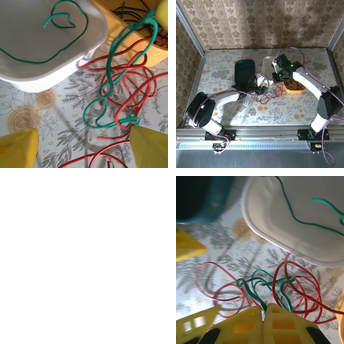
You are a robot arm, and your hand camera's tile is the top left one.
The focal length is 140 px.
<question>Please report the up or down distance, in the wrist camera image, between the gripper's pointing line and the orange tray at 112,19. Use a full sentence.</question>
<answer>In the end effector frame, the vertical misalignment between the approach axis and the orange tray at 112,19 is 2.8 inches up.</answer>
<question>What vertical offset, in the gripper frame, lies between the white tray at 38,82 and the gripper's approach axis? Use a full sentence.</question>
<answer>In the eye-in-hand camera, the up/down gap between the gripper's aim and the white tray at 38,82 is 0.4 inches up.</answer>
<question>You're trying to reach the white tray at 38,82. Move left or right? Use a full sentence.</question>
<answer>In the photo, the white tray at 38,82 is found to the left of the gripper.</answer>
<question>Could you tell me how far to the left or right the orange tray at 112,19 is from the fingers? Use a full sentence.</question>
<answer>The lateral offset of the orange tray at 112,19 from the gripper fingertips is 1.7 inches to the right.</answer>
<question>From the tips of the fingers, how far forward along the approach axis is the white tray at 38,82? Use a full sentence.</question>
<answer>Moving straight along its axis, the tool tip reaches the level of the white tray at 38,82 after 2.4 inches.</answer>
<question>How far must I push the gripper forward so the fingertips line up with the orange tray at 112,19? Use a full sentence.</question>
<answer>The axial distance from the jaws to the orange tray at 112,19 is 5.9 inches.</answer>
